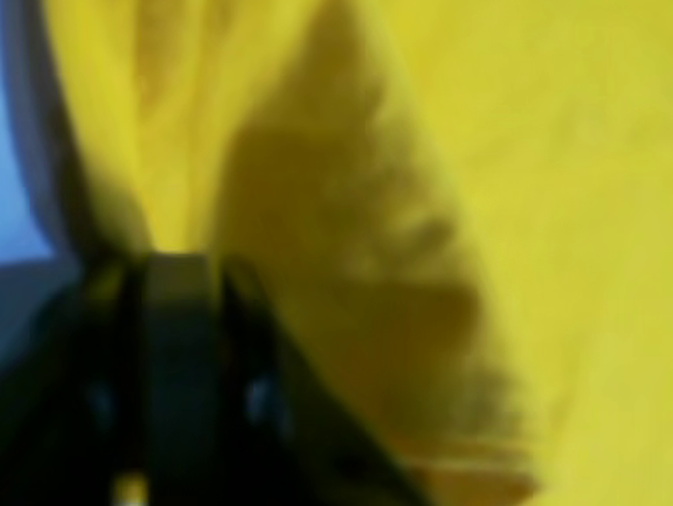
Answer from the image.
- the spot at pixel <537, 170> → the spot at pixel <619, 253> length (millimetres): 23
- depth of the spot at pixel <572, 13> (millimetres): 168
- camera range to the spot at pixel <537, 170> (millimetres): 166
- greater camera distance (the spot at pixel <499, 7>, the spot at pixel <97, 307>): spot at pixel <499, 7>
- the spot at pixel <315, 37> distance from lens (millimetres): 136
- direct distance the spot at pixel <97, 307>–the spot at pixel <499, 7> (millimetres): 88
